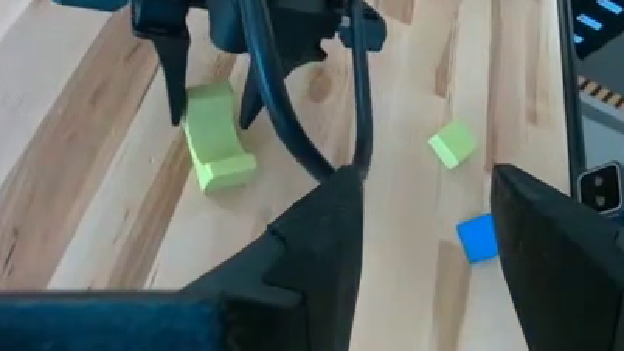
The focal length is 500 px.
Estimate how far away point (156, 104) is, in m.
0.324
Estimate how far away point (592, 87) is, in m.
1.991
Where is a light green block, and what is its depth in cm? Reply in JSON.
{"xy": [224, 165], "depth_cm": 30.7}
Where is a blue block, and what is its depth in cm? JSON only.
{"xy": [475, 230], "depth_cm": 37.5}
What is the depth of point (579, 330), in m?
0.070
